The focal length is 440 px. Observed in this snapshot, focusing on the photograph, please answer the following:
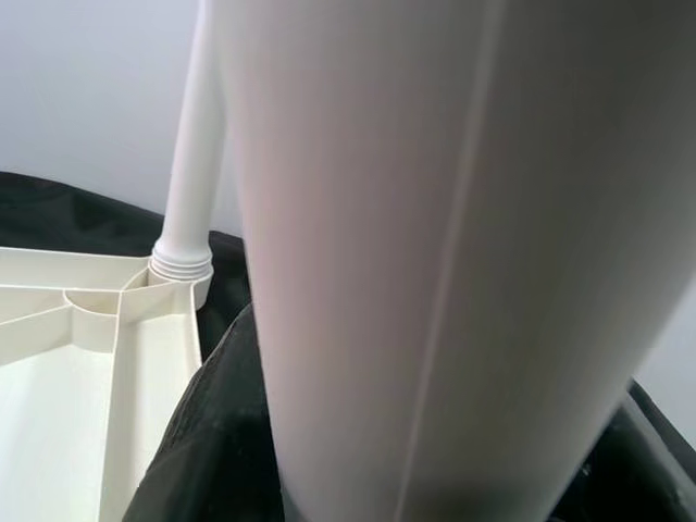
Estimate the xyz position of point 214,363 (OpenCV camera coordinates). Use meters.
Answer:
(-0.021, 0.017, 0.067)

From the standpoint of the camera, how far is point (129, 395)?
317mm

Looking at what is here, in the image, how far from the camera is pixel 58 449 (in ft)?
0.89

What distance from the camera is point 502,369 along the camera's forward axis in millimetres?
51

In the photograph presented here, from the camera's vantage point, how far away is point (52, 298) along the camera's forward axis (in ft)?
1.20

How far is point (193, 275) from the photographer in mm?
449

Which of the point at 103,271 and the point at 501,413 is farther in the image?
the point at 103,271

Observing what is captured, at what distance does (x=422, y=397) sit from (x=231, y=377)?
0.03m

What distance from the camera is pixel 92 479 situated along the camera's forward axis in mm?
259

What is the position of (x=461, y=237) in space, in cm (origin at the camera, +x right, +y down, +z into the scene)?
(1.1, -0.2, 4.4)

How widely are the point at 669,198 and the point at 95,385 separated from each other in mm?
375

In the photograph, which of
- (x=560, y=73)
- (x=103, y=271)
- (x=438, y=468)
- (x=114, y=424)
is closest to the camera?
(x=560, y=73)

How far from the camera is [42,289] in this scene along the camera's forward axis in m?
0.36

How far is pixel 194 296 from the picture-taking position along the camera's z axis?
1.451 feet

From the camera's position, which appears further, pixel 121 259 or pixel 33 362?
pixel 121 259

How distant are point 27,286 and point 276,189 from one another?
15.95 inches

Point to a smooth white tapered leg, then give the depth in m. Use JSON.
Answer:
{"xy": [434, 272], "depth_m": 0.046}

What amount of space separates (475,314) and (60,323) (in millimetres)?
397
